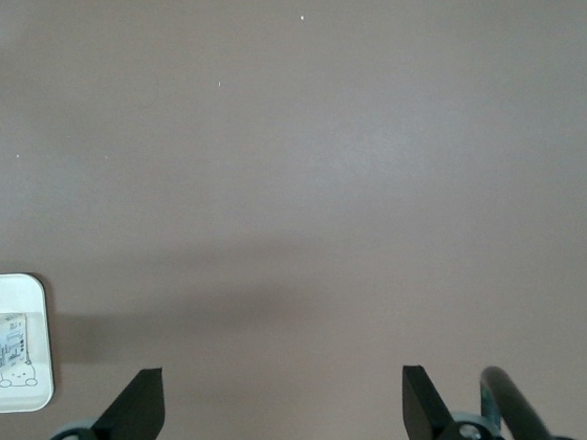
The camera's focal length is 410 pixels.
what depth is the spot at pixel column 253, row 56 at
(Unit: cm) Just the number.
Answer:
60.1
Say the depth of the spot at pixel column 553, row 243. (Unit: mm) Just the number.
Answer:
604
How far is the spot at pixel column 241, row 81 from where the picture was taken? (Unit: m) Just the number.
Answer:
0.605
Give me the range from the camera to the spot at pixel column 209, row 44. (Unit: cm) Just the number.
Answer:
60.3
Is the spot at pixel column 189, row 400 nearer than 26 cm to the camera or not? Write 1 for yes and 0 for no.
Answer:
0
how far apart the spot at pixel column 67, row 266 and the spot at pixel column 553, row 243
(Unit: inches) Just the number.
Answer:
29.6
